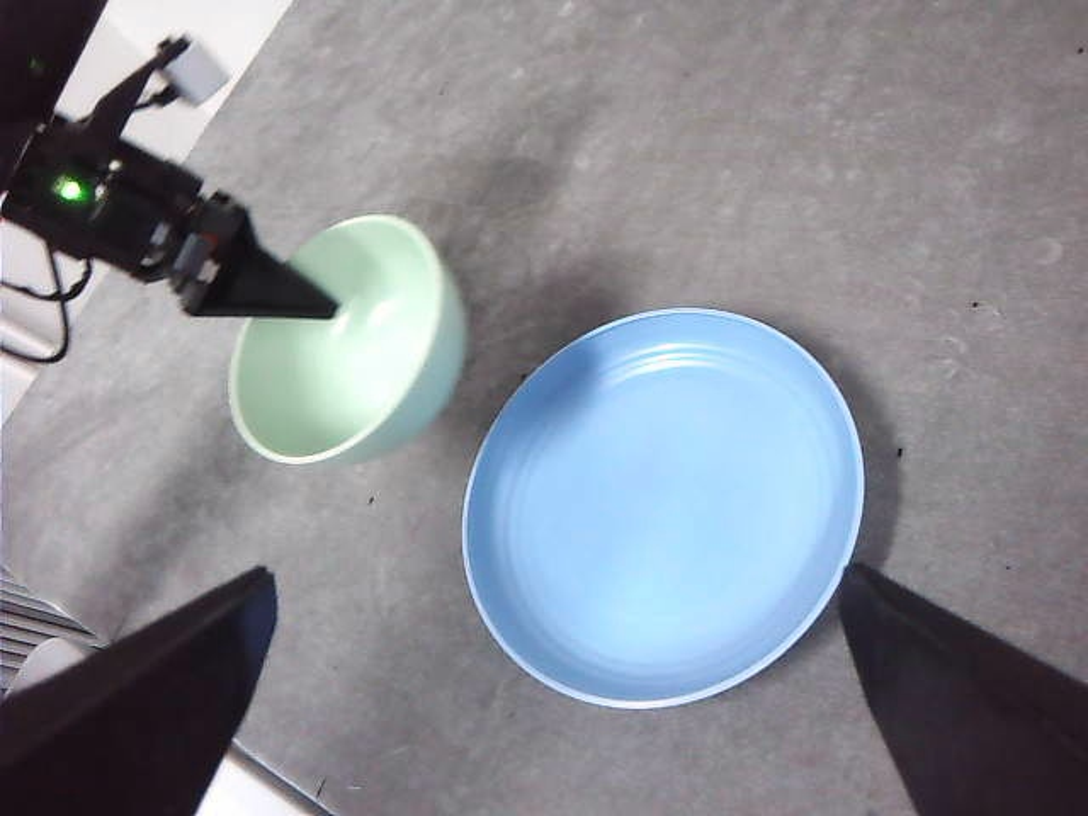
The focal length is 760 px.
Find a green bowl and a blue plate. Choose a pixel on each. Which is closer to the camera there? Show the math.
Green bowl: pixel (337, 390), depth ≈ 42.1 cm
Blue plate: pixel (663, 502), depth ≈ 37.6 cm
Comparison: 37.6 < 42.1
Closer to the camera: blue plate
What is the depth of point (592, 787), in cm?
33.5
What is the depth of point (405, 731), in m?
0.387
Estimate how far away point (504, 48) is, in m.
0.630
